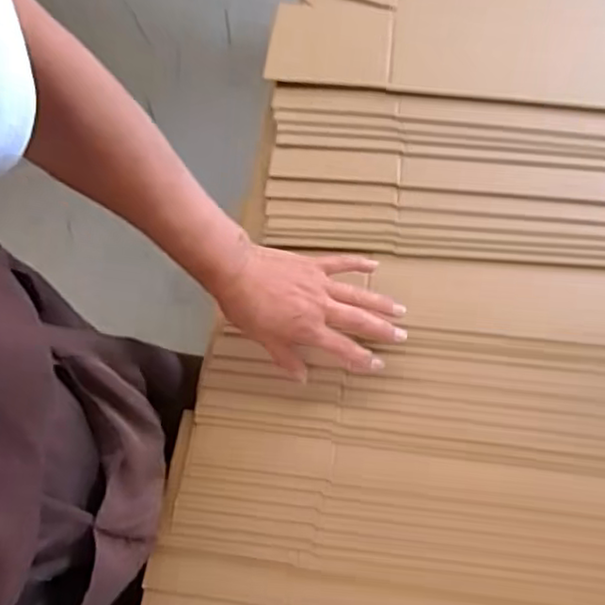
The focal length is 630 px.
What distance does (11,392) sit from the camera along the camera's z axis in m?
0.289

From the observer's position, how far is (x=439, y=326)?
0.613 meters

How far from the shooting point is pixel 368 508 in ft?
1.901

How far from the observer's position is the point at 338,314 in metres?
0.562

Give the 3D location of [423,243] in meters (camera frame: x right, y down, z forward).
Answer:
(0.128, -0.057, 0.642)

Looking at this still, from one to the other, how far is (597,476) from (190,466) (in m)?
0.388

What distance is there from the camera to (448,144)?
2.202 feet

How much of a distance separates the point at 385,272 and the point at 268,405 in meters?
0.175

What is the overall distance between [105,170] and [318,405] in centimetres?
28.5

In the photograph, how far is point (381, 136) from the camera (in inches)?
26.89

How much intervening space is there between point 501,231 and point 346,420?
0.817ft

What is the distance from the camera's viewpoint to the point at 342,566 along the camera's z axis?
0.573 m

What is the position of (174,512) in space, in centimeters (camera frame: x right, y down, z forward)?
(-11.7, 20.2, 59.7)

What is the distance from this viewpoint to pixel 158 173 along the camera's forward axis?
47.4cm

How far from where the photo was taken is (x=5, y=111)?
33.5 centimetres

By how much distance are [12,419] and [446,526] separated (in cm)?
41.9

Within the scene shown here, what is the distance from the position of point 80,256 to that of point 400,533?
127.5 cm

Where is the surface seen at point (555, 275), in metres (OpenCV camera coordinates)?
(0.261, -0.025, 0.625)
